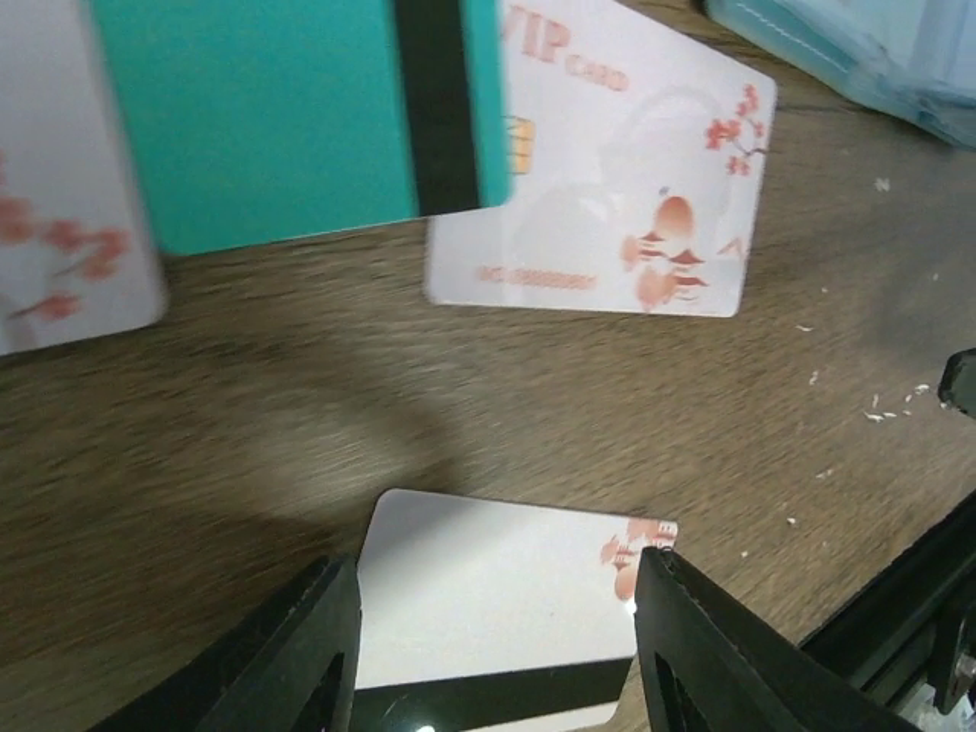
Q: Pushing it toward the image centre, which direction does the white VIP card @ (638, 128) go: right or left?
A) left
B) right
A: A)
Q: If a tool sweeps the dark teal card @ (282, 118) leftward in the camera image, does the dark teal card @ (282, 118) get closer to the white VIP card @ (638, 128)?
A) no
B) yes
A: A)
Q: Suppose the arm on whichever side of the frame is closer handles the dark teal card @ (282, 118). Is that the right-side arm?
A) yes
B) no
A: B)
